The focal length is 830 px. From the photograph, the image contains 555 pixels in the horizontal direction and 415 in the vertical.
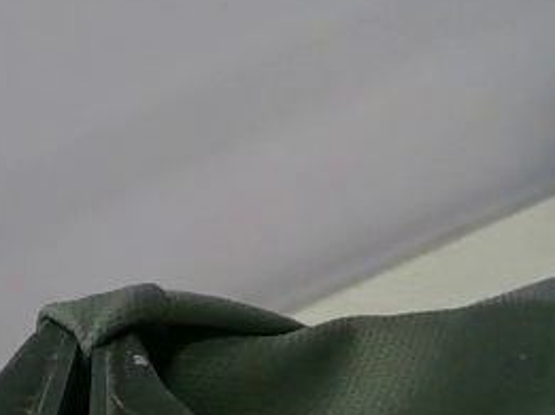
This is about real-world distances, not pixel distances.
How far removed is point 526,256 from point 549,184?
12.9cm

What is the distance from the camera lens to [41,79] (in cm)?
76.1

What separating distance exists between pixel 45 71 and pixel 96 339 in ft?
2.230

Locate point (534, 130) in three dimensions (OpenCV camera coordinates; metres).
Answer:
(0.279, -0.084, 0.994)

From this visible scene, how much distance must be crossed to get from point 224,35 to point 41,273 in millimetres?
308

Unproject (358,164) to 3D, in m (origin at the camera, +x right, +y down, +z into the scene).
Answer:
(0.083, -0.045, 0.931)

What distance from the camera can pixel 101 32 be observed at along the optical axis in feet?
2.503

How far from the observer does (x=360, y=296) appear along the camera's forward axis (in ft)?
3.109

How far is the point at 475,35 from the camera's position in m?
0.909

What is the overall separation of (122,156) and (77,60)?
0.110 metres

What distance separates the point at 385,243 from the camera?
0.995 m

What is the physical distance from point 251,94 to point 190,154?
0.086m

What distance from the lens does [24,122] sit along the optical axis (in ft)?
2.535

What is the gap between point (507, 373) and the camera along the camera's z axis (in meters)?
0.177

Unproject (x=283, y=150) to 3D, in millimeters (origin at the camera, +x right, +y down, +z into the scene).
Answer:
(4, -59, 890)

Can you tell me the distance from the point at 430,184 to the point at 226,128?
0.257 metres

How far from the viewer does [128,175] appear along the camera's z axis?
83.7cm

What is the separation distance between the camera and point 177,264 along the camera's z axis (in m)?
0.907
